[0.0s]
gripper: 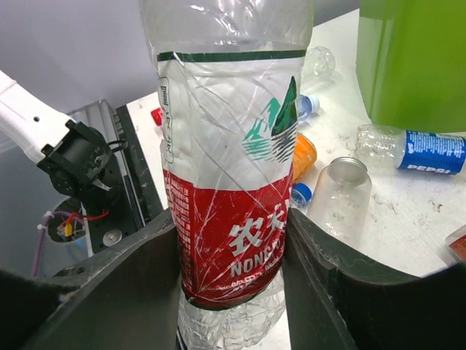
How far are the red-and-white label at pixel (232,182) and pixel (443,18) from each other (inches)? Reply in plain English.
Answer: Measured in 3D, the distance from the red-and-white label at pixel (232,182) to pixel (443,18) is 15.8 inches.
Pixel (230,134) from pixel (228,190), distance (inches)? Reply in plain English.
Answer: The distance from pixel (230,134) to pixel (228,190) is 0.7 inches.
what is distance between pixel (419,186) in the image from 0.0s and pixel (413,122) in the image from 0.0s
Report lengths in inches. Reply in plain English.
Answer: Straight-line distance, pixel (419,186) in the image from 0.0s to pixel (413,122) in the image from 0.0s: 4.3 inches.
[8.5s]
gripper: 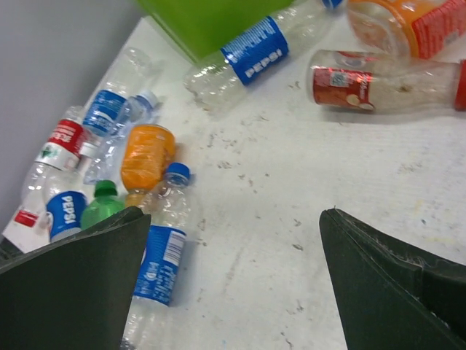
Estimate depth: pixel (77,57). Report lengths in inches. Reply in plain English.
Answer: From the viewpoint of this photo, pixel (77,57) is 28.4 inches away.
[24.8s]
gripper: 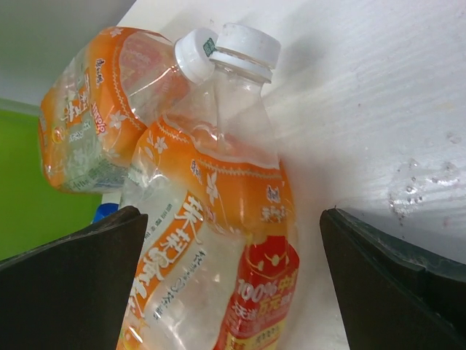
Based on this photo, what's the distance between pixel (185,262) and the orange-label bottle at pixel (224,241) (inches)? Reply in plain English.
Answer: The estimated distance from the orange-label bottle at pixel (224,241) to pixel (185,262) is 0.9 inches.
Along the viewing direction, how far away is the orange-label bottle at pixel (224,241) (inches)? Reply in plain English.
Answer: From the lens, the orange-label bottle at pixel (224,241) is about 5.1 inches away.
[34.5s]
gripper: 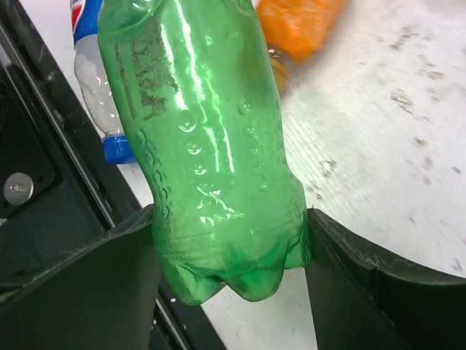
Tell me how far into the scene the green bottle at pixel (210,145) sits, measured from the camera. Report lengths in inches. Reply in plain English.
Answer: From where the picture was taken, the green bottle at pixel (210,145) is about 3.9 inches away.
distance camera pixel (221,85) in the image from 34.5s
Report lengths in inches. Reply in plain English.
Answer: The range from the camera to pixel (221,85) in the image from 34.5s is 3.9 inches.
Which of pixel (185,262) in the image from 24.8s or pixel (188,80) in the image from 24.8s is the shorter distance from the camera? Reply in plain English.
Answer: Of pixel (185,262) in the image from 24.8s and pixel (188,80) in the image from 24.8s, the lower depth value goes to pixel (185,262) in the image from 24.8s.
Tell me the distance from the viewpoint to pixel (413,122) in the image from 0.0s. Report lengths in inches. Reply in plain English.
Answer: The distance between the camera and pixel (413,122) in the image from 0.0s comes out to 19.4 inches.
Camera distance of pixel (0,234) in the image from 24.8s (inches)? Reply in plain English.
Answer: Measured from the camera, pixel (0,234) in the image from 24.8s is 12.0 inches away.
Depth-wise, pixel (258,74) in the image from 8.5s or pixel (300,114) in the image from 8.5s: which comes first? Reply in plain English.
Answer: Of pixel (258,74) in the image from 8.5s and pixel (300,114) in the image from 8.5s, the camera is closer to pixel (300,114) in the image from 8.5s.
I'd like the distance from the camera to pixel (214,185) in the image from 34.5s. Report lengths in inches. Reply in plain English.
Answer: Relative to the camera, pixel (214,185) in the image from 34.5s sits at a depth of 3.9 inches.
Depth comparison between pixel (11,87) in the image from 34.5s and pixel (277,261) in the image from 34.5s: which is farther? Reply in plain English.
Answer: Depth comparison of pixel (11,87) in the image from 34.5s and pixel (277,261) in the image from 34.5s: the farther is pixel (11,87) in the image from 34.5s.
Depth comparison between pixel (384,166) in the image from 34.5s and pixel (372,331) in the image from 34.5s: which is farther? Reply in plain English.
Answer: Of pixel (384,166) in the image from 34.5s and pixel (372,331) in the image from 34.5s, the more distant from the viewpoint is pixel (384,166) in the image from 34.5s.
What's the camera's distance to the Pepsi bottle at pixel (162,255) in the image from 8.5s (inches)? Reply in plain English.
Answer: The Pepsi bottle at pixel (162,255) in the image from 8.5s lies at roughly 12.9 inches from the camera.
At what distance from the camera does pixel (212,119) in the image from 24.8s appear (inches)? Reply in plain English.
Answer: The camera is separated from pixel (212,119) in the image from 24.8s by 5.9 inches.
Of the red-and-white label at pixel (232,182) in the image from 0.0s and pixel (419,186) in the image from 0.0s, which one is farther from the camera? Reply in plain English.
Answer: Seen from the camera, of pixel (419,186) in the image from 0.0s and the red-and-white label at pixel (232,182) in the image from 0.0s the further one is pixel (419,186) in the image from 0.0s.
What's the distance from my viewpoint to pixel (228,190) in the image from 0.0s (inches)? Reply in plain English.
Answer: The picture puts pixel (228,190) in the image from 0.0s at a depth of 3.8 inches.
